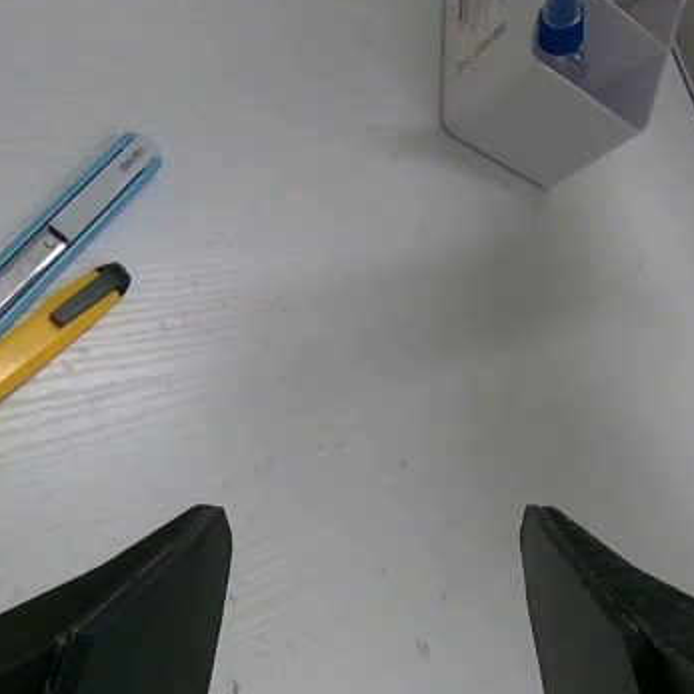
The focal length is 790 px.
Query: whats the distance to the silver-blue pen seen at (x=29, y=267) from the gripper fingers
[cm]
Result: approx. 19.8 cm
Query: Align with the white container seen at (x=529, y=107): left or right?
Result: right
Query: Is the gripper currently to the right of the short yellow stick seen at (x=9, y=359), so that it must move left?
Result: yep
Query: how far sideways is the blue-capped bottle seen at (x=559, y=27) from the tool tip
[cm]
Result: 8.4 cm right
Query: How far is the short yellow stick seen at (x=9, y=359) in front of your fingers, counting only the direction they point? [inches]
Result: approx. 4.1 in
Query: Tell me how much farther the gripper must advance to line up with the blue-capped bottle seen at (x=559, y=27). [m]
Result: approx. 0.317 m
